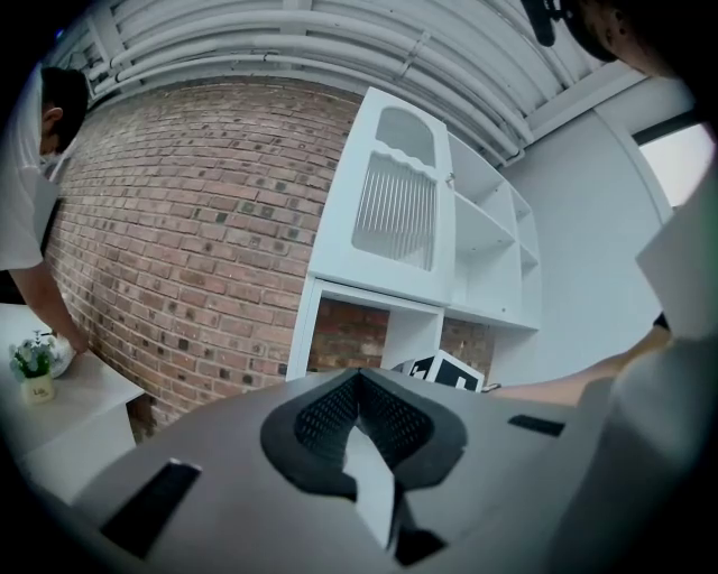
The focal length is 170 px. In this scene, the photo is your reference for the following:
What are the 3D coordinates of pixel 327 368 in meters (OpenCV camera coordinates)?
(-0.112, 0.293, 0.562)

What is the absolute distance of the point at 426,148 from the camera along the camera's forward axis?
15.31 inches

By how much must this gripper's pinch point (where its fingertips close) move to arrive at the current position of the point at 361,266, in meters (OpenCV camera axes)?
(-0.003, -0.087, 0.177)

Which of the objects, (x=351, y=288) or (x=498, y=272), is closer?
(x=351, y=288)

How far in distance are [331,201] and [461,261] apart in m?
0.67

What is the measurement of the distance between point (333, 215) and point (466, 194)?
2.658 ft

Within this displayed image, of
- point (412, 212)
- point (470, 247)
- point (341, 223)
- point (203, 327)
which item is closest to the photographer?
point (341, 223)

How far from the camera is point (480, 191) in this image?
0.67 metres

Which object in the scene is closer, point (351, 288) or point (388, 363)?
point (351, 288)

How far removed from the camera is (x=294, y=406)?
60mm

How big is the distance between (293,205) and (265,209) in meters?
0.10

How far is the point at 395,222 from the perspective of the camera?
326mm

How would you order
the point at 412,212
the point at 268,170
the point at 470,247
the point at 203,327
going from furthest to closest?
the point at 470,247, the point at 268,170, the point at 203,327, the point at 412,212

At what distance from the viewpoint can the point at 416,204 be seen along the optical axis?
1.142 ft

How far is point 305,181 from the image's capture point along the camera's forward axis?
1.951 feet

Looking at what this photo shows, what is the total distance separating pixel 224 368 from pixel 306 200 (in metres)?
0.67

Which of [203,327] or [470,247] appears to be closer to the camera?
[203,327]

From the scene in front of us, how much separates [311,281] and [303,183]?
530 millimetres

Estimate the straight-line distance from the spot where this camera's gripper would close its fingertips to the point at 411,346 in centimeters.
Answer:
34.4

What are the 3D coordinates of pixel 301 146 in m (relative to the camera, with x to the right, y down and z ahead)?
(-0.253, -0.618, 0.602)

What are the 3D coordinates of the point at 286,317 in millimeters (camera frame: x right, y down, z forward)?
(-241, 107, 536)

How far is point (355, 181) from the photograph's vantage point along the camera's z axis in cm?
29.8

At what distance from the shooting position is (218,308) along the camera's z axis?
0.47 metres

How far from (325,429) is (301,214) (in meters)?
0.64

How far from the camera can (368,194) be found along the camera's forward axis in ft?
1.02

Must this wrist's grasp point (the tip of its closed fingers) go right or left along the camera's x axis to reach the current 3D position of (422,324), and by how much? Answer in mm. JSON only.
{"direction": "right", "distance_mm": 146}

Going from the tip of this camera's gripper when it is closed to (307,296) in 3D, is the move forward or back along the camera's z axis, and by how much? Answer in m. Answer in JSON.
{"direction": "forward", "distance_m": 0.160}
